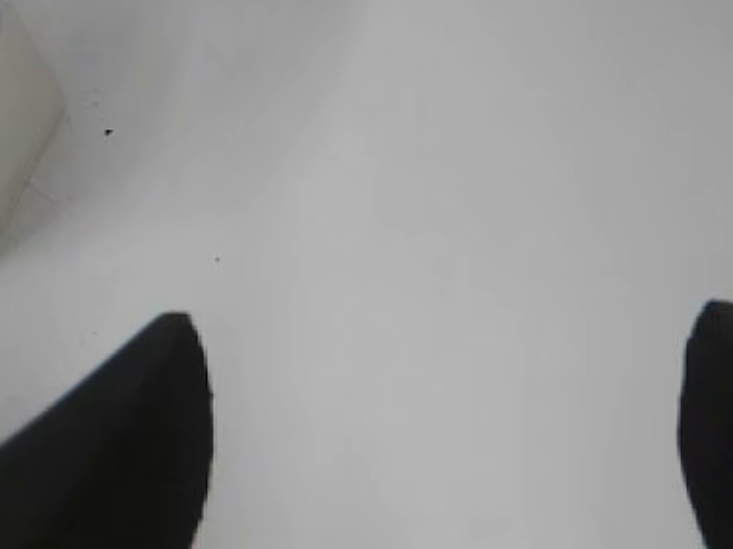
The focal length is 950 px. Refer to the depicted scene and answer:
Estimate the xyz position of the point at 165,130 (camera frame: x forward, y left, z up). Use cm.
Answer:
(43.3, 8.9, 6.4)

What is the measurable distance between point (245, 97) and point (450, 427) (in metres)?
0.186

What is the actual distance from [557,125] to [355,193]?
0.312 ft

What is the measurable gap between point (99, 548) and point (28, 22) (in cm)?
43.7

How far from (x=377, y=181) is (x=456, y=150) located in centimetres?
3.8

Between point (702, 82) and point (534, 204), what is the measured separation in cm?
10.6

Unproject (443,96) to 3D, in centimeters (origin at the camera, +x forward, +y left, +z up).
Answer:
(42.9, -3.5, 8.2)

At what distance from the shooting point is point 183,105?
44.0cm

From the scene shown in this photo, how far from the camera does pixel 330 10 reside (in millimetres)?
466

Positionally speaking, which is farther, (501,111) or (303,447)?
(501,111)

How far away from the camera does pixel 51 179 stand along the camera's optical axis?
42.4 cm

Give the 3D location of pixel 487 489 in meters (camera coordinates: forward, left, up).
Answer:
(0.331, -0.042, -0.073)

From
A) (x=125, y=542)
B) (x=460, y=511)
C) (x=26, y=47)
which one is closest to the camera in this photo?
(x=125, y=542)

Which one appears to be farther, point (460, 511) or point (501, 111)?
point (501, 111)

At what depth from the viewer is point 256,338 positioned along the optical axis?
0.372 meters

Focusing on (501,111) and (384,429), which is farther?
(501,111)

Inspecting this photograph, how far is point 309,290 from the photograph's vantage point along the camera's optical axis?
0.381m

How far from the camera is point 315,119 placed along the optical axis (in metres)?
0.429

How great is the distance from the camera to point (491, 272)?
37.7cm

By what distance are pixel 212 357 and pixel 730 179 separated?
0.732 ft

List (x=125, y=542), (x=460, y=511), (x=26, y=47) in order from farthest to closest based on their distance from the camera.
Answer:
(x=26, y=47) → (x=460, y=511) → (x=125, y=542)

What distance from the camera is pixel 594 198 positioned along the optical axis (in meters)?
0.391

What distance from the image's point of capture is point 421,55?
1.458 feet
